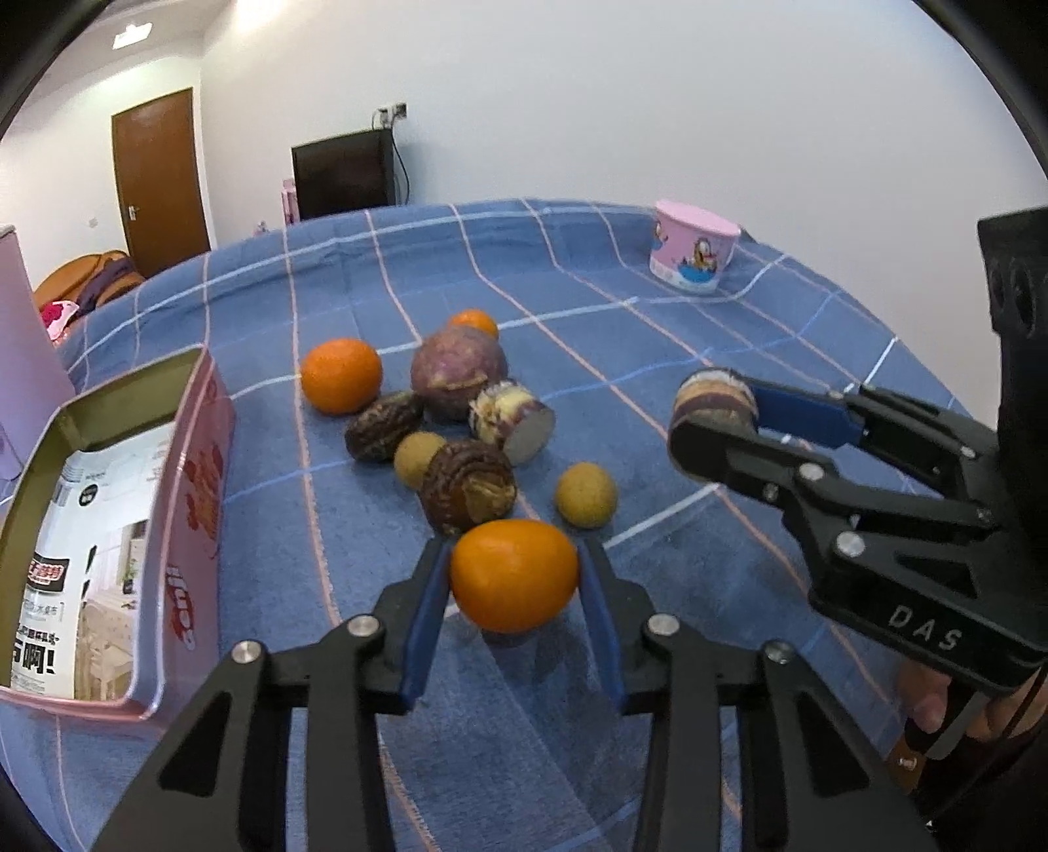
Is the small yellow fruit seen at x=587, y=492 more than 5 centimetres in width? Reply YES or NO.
NO.

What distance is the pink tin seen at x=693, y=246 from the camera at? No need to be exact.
Roughly 35 centimetres.

